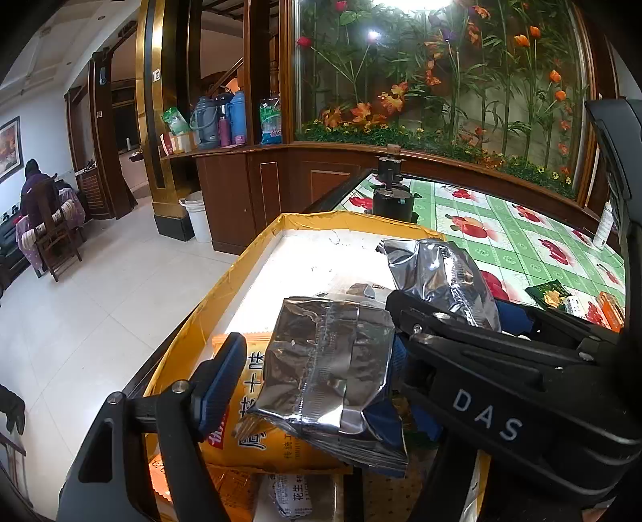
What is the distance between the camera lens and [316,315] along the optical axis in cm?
11.4

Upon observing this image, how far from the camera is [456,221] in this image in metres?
0.382

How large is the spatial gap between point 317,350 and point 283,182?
1434 millimetres

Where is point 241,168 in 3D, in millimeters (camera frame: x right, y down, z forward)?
(-444, -584, 1282)

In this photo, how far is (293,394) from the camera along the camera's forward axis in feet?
0.282

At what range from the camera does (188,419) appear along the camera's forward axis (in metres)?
0.057

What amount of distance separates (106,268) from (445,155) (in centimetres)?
266.4

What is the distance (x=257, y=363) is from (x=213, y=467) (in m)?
0.064

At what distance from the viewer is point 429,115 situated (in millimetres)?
1001

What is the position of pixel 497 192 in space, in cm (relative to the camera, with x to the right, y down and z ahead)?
(93.9, -40.9, 100.2)

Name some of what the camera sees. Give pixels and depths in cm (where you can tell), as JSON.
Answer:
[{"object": "yellow-rimmed tray", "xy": [241, 265], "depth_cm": 20.2}, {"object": "small white packet", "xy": [297, 498]}, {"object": "orange bag", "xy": [257, 434], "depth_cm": 8.9}, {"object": "silver snack packet", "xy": [329, 361], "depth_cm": 9.6}]

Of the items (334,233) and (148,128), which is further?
(148,128)

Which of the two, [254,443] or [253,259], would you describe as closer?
[254,443]

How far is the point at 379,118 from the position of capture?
3.563ft

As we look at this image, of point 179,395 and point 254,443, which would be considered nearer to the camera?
point 179,395

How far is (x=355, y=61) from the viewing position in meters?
0.947

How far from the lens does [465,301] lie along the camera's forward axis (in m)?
0.116
